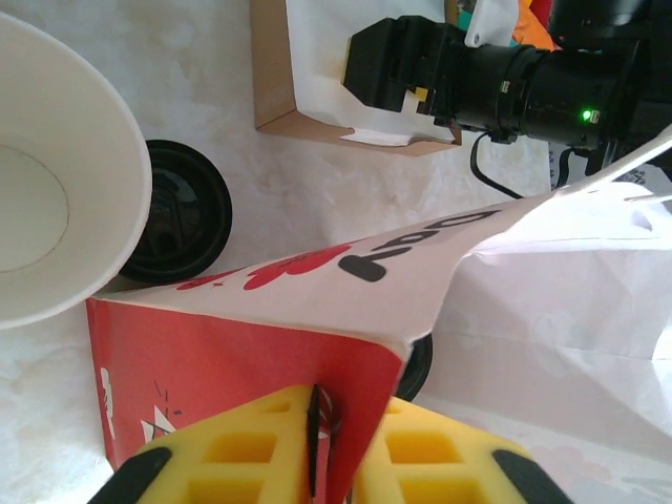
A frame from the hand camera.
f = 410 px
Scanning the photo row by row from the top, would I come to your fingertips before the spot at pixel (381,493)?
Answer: yes
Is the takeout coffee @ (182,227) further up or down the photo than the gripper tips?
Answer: up
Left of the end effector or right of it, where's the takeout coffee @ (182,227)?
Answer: left
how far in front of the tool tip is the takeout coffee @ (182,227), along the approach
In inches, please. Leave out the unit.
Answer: 7.4
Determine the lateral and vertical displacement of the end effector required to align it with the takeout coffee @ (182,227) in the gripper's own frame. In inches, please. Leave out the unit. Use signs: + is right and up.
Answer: [-4.0, -1.3]
